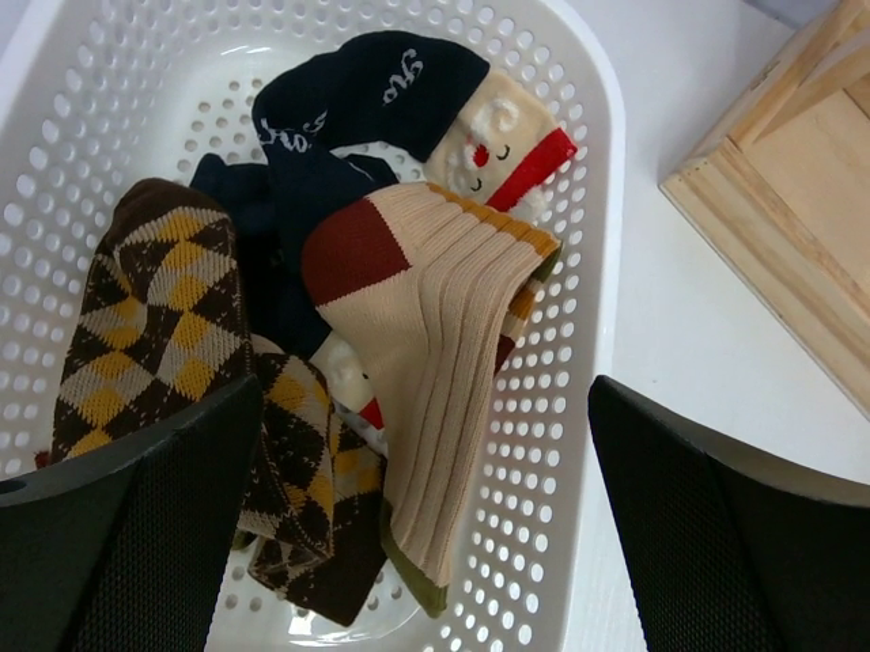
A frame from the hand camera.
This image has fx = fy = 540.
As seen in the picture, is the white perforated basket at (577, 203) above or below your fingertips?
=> above
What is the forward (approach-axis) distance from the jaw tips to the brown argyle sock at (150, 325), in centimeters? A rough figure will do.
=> 4 centimeters
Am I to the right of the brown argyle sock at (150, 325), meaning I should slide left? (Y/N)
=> Y
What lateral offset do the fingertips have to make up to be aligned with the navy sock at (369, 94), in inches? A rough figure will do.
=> 1 inch left
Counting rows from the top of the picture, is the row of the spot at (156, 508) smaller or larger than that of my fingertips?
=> larger
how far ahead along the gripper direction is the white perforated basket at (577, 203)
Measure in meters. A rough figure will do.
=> 0.13 meters
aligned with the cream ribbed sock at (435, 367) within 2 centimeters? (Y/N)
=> N
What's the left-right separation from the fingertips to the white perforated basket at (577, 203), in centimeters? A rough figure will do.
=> 7 centimeters right
